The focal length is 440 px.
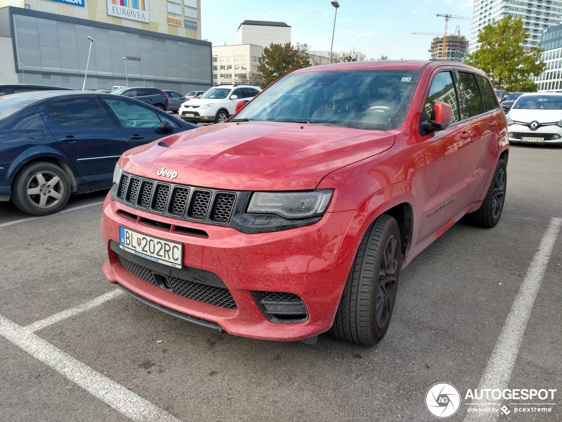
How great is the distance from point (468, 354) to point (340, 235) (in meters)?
1.14

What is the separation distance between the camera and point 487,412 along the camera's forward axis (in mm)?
2102

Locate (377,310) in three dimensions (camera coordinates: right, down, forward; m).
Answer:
(0.55, 0.57, 2.52)

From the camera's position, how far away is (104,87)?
180 ft

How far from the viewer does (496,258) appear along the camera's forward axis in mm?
4062

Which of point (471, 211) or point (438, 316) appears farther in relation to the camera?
point (471, 211)

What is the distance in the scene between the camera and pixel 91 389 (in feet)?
7.23

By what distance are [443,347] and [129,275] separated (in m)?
1.93

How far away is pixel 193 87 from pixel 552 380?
69.4 m

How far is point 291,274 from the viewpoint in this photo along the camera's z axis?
208cm

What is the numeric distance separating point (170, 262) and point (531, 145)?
13.7 m

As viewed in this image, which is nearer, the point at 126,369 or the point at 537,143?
the point at 126,369

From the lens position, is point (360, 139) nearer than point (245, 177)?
No

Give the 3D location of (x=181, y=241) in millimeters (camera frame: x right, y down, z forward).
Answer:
(-496, 155, 2219)

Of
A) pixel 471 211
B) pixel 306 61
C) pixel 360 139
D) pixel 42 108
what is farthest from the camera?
pixel 306 61

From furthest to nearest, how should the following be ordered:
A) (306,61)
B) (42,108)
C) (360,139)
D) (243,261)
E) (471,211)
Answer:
(306,61), (42,108), (471,211), (360,139), (243,261)

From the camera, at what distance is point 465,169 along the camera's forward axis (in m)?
3.77

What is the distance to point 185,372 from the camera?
7.77ft

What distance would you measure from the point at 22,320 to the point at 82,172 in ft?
10.4

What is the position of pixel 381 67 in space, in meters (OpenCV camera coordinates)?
(0.80, -1.15, 3.54)

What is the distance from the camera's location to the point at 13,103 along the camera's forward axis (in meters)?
5.38

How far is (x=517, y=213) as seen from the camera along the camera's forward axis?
5.63 m

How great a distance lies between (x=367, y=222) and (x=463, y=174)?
1888 millimetres
